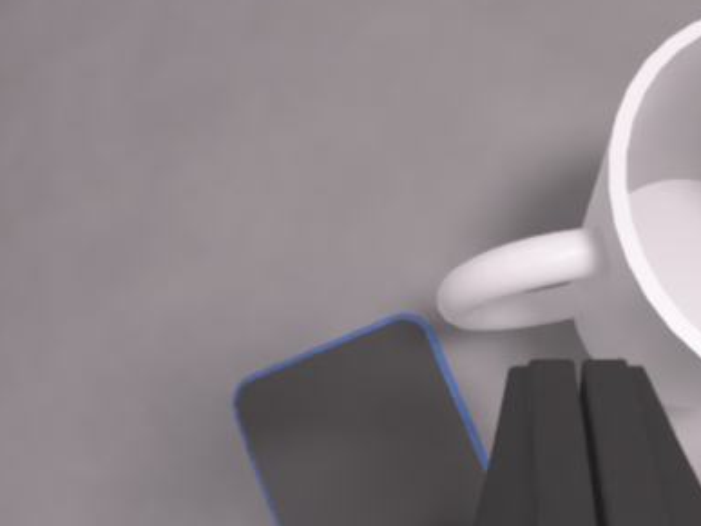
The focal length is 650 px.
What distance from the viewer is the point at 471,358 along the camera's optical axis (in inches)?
8.05

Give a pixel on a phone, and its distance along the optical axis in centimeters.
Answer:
(370, 487), 19.6 centimeters

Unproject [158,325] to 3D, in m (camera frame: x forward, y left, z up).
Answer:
(0.236, 0.072, -0.023)

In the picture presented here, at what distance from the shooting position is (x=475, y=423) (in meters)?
0.200

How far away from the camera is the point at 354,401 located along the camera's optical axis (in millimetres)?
203

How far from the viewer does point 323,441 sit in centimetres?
20.2

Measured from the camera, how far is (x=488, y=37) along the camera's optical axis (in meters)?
0.229

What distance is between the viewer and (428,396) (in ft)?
0.647

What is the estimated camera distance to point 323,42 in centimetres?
24.5

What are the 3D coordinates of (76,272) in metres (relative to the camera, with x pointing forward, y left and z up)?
(0.251, 0.111, -0.005)

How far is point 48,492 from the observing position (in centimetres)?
23.4
